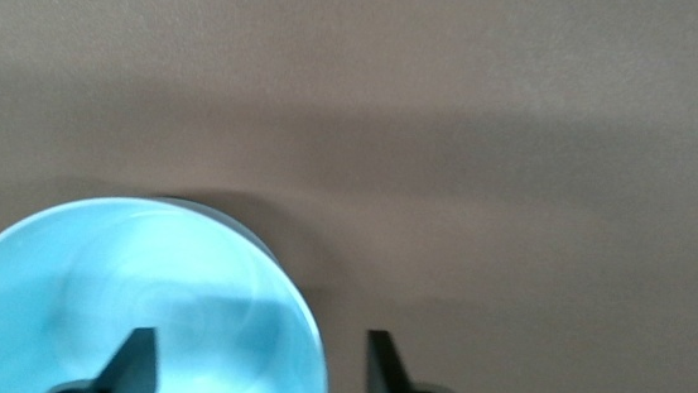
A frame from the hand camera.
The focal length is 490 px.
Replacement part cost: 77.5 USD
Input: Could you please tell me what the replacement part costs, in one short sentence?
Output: The replacement part costs 77.5 USD.
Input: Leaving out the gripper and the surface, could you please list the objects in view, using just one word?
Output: Bowl
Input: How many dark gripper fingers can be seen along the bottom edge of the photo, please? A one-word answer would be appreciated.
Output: Two
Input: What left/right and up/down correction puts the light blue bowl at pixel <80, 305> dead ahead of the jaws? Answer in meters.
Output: left by 0.070m, then up by 0.009m
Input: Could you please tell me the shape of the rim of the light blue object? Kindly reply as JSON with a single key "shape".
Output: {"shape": "round"}
